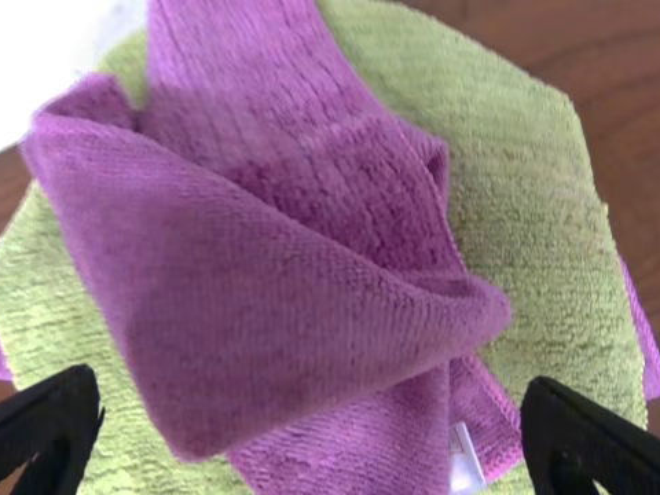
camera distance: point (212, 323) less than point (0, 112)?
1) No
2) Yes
2) Yes

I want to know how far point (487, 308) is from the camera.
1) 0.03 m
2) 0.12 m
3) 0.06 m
2) 0.12 m

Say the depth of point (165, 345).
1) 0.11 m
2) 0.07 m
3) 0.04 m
1) 0.11 m

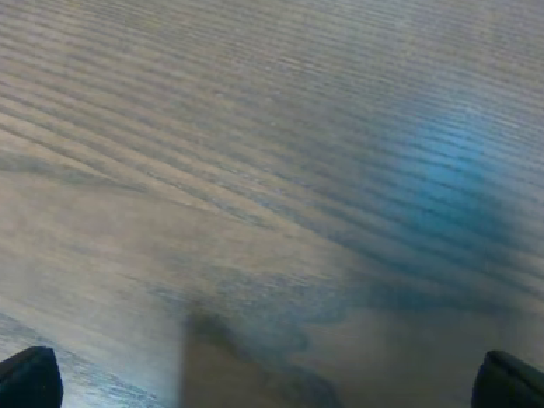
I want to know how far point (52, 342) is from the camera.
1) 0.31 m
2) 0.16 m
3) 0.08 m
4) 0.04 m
2) 0.16 m

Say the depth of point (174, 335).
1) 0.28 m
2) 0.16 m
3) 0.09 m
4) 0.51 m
2) 0.16 m

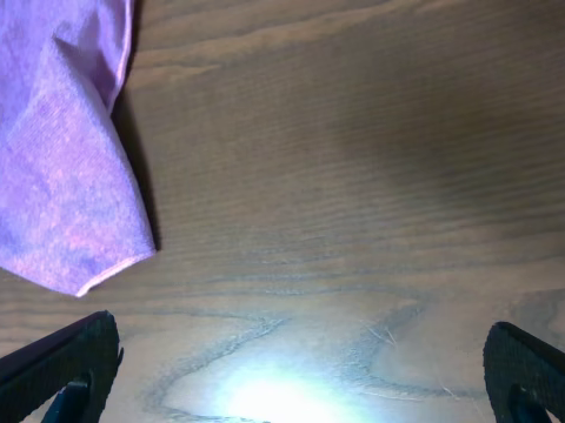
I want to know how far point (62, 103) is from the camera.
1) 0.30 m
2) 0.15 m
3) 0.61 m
1) 0.30 m

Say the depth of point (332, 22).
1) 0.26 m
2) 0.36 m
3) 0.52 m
1) 0.26 m

